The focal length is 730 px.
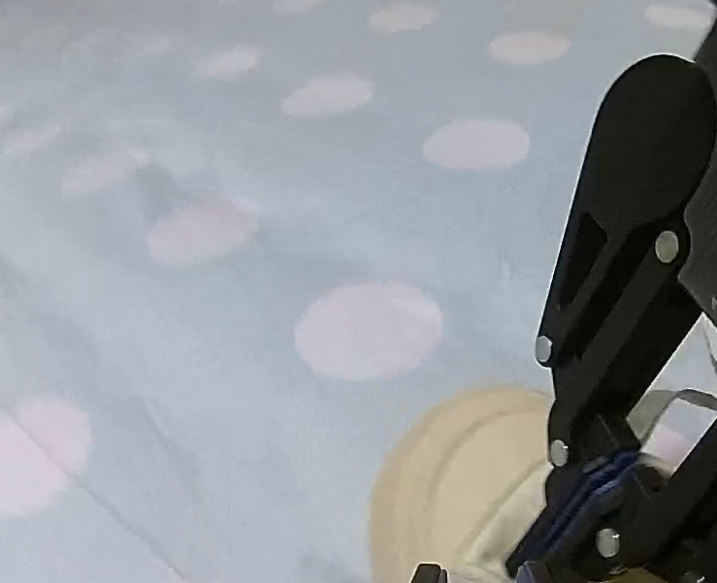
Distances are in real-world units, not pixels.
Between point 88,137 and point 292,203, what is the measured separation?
0.264 metres

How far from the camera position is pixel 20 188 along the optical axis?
0.558 meters

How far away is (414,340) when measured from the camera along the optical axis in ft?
1.139

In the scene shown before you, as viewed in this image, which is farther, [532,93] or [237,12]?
[237,12]

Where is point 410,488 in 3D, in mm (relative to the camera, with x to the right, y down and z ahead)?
(16, 63, 227)

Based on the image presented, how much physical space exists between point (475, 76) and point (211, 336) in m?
0.317

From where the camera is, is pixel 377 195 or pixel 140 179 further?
pixel 140 179

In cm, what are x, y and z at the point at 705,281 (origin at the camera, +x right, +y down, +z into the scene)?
(6.8, -0.3, 13.2)

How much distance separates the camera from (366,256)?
0.403 m

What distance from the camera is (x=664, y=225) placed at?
0.482 ft

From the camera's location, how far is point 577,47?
58.5 cm

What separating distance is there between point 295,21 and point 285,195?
1.131ft

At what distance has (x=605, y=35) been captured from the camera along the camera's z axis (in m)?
0.602

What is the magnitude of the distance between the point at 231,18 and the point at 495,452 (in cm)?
69.1

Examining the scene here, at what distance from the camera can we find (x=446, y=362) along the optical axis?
33.3 centimetres

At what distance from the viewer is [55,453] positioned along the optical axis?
33.0 cm

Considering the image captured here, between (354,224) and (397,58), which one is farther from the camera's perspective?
(397,58)

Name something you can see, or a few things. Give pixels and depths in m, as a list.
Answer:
- bed (114,226): 0.478 m
